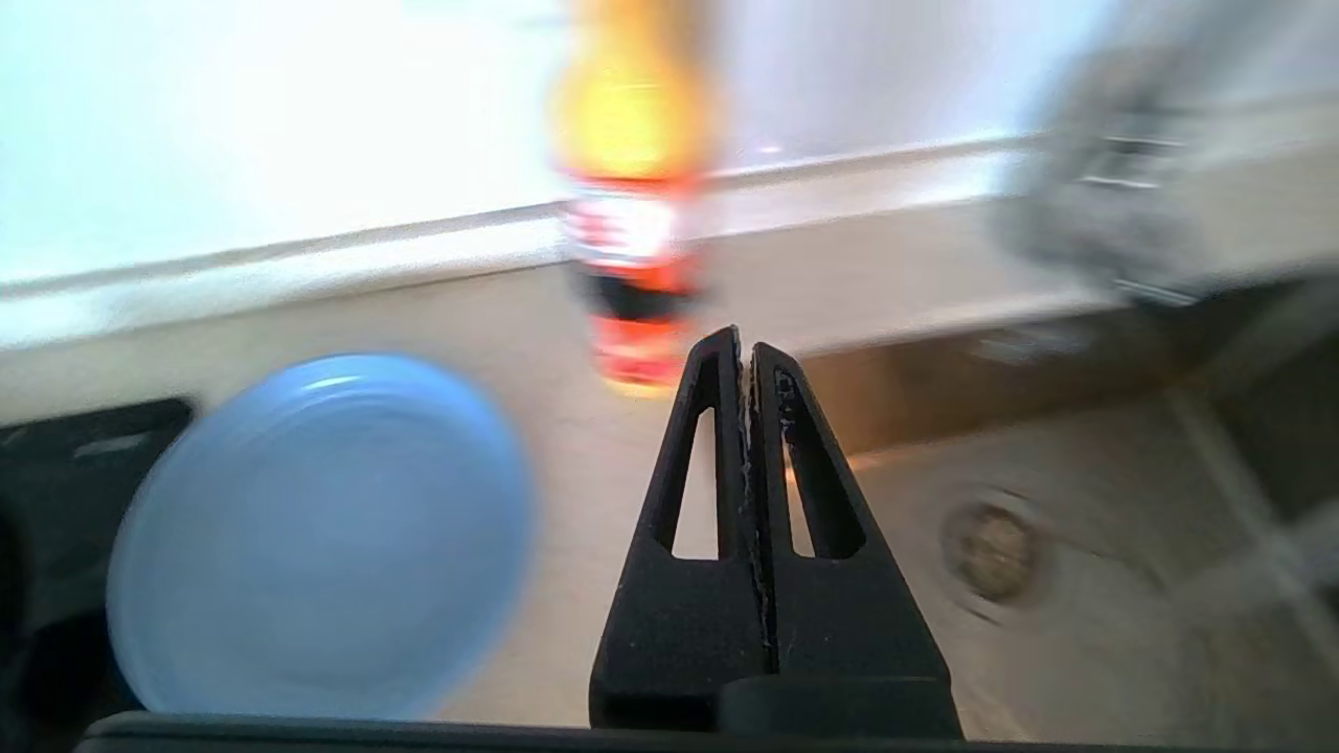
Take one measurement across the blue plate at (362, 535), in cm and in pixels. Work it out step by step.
Physical size: about 20.3 cm
Edges: (119, 528), (532, 541)
Size in the image = sqrt((532 - 119)^2 + (541 - 528)^2) = 413 px
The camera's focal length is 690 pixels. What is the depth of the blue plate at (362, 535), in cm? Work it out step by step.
Distance from the camera = focal length * physical size / size in the image = 690 * 20.3 / 413 = 33.9 cm
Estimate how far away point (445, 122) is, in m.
0.368
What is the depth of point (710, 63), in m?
0.367
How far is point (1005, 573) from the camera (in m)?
0.498
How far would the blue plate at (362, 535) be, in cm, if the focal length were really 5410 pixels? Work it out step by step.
Distance from the camera = focal length * physical size / size in the image = 5410 * 20.3 / 413 = 265.9 cm
